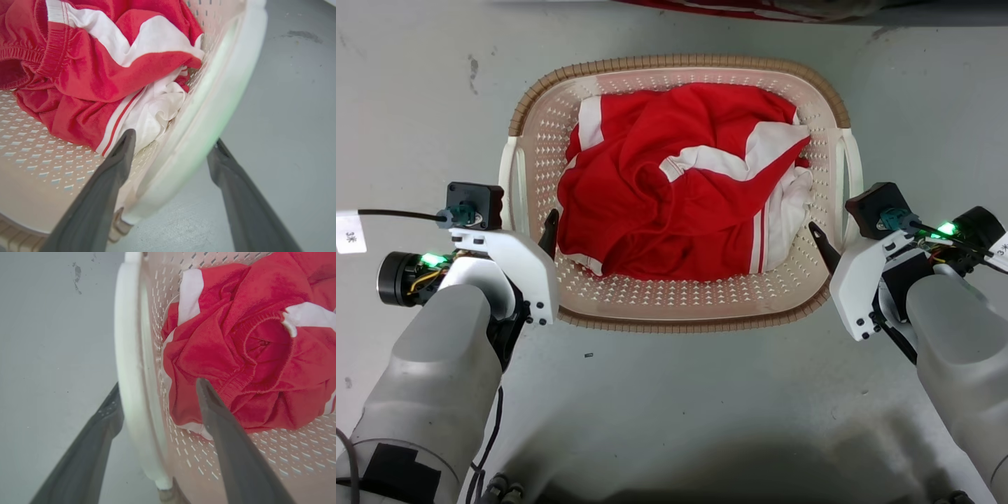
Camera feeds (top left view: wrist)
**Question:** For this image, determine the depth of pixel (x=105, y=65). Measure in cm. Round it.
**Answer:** 18cm

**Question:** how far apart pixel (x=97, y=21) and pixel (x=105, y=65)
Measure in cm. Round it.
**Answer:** 5cm

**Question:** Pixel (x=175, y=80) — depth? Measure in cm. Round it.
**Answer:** 19cm

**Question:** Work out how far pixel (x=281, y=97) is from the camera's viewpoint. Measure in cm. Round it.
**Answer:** 23cm

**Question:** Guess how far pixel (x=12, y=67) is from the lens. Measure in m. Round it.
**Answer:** 0.20m

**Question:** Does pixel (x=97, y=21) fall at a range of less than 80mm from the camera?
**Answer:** no

